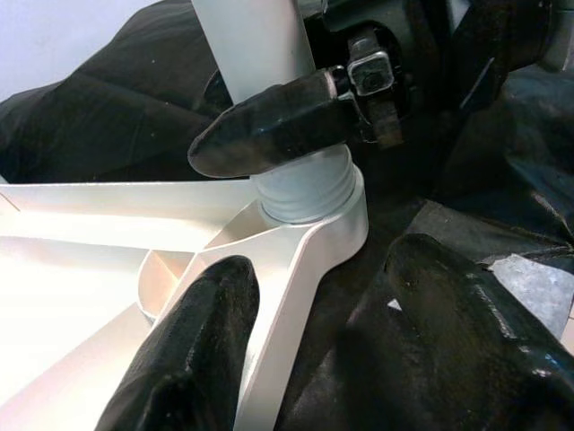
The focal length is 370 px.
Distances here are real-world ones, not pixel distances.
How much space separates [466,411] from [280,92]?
0.327 feet

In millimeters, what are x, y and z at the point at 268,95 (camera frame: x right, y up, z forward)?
(-7, 40, 122)

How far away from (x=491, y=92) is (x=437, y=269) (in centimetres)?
6.4

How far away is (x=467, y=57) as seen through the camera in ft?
0.348

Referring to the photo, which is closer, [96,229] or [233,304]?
[233,304]

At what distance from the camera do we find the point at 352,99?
111 mm

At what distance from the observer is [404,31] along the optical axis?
0.107 meters

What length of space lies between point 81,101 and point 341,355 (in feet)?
1.265

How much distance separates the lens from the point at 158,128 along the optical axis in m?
0.337

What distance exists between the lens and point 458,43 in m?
0.105

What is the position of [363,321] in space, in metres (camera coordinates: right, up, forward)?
(0.035, -0.049, 0.167)

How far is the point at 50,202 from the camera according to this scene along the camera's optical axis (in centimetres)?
29.3

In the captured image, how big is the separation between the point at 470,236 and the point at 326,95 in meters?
0.121

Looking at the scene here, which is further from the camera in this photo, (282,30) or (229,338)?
(282,30)

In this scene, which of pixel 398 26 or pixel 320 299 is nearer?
pixel 398 26

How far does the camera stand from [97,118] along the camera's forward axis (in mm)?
374

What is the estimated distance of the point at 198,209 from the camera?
233 mm

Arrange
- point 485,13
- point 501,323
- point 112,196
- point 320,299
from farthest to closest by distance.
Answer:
point 112,196 > point 320,299 > point 485,13 > point 501,323

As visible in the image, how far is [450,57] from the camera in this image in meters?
0.109

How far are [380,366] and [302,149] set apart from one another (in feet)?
0.310

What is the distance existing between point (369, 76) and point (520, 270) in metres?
0.127

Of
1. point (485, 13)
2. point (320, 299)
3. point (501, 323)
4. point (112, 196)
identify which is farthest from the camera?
point (112, 196)

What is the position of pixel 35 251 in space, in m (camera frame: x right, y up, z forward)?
(-0.193, -0.027, 0.277)
